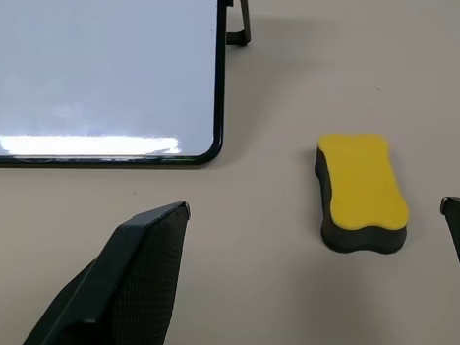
Q: Does the eraser located at (361, 191) measure less than 25 millimetres from side to side? Write 1 for yes and 0 for no.
A: 0
